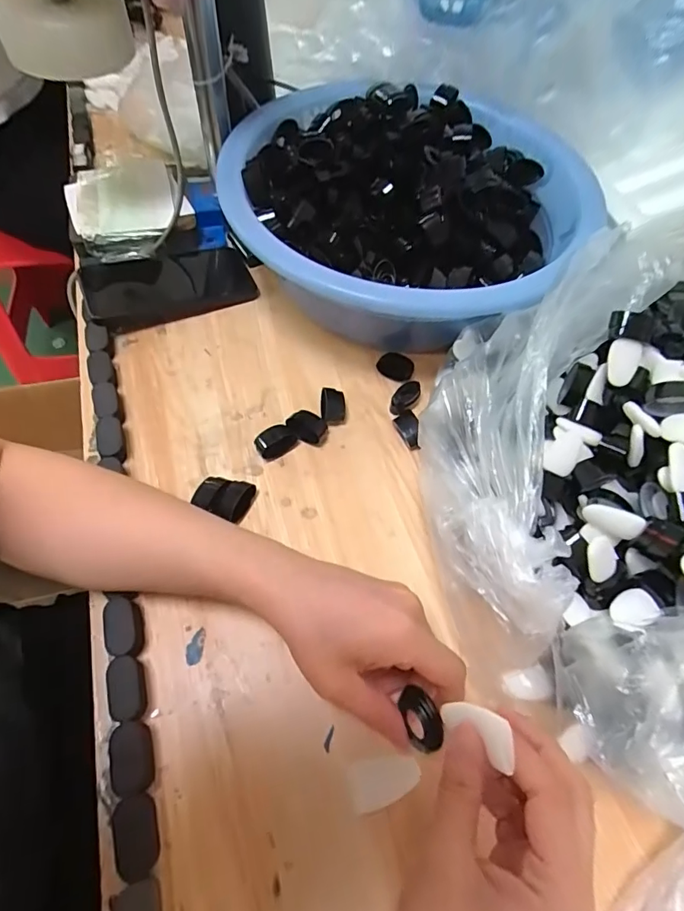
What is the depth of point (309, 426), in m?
0.392
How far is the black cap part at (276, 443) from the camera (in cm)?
39.4
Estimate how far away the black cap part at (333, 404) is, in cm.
41.0
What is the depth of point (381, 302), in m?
0.405
